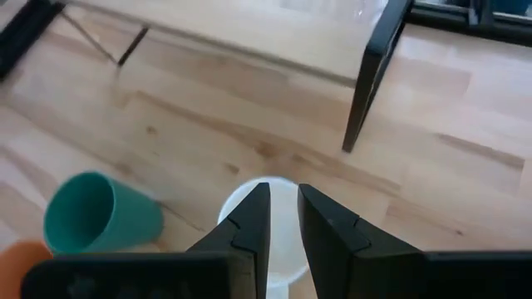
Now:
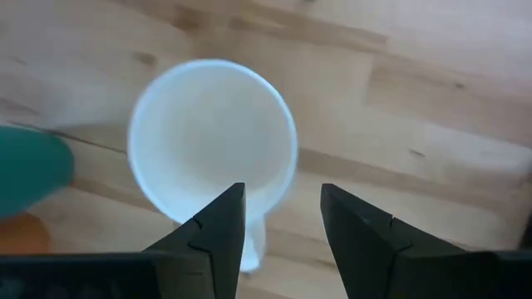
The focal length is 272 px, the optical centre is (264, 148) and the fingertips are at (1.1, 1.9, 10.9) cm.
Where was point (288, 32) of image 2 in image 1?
[328, 170]
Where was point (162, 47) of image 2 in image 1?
[245, 163]
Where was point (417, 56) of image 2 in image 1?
[424, 203]
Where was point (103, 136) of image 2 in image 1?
[190, 213]
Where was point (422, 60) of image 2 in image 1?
[428, 207]
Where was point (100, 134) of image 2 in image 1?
[189, 211]
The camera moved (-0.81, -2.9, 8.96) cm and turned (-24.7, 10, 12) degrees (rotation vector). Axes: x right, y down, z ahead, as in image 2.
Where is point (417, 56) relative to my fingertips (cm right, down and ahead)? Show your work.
Match in image 1: (424, 203)
Lens distortion: small
With the camera's turn undone = (424, 203) rotated by (24.7, -10, -12) degrees = (364, 56)
Shift in x = 364 − 417 = -53 px
Pixels from centre = 364 − 264 = 100 px
Depth = (focal length × move right − pixels from centre × move ahead) / shift = (272 × (-0.81) − 100 × 8.96) / (-53) = (-220.32 − 896) / (-53) = -1116.32 / (-53) = 21.1 cm
Right of the camera = (x − centre x) × depth / focal length = (417 − 264) × 21.1 / 272 = 11.9 cm
Down from the camera = (y − centre y) × depth / focal length = (56 − 148) × 21.1 / 272 = -7.1 cm
From the fingertips = (right, down, depth) − fingertips = (11.9, -7.1, 21.1) − (1.1, 1.9, 10.9) = (10.8, -9.0, 10.2) cm
Would closing now pinch that exact spot? no
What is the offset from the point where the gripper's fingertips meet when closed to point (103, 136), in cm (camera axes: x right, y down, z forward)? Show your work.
Match in image 1: (190, 213)
Lens distortion: small
With the camera's turn undone = (190, 213) rotated by (24.7, -10, -12) degrees = (141, 115)
Shift in x = 141 − 103 = 38 px
Pixels from centre = 141 − 264 = -123 px
Depth = (focal length × move right − pixels from centre × move ahead) / shift = (272 × (-0.81) − (-123) × 8.96) / 38 = (-220.32 − (-1102.08)) / 38 = 881.76 / 38 = 23.2 cm
Right of the camera ≈ -13.9 cm
Down from the camera ≈ -1.0 cm
From the fingertips = (right, down, depth) − fingertips = (-13.9, -1.0, 23.2) − (1.1, 1.9, 10.9) = (-15.0, -2.9, 12.3) cm
Would closing now pinch that exact spot? no
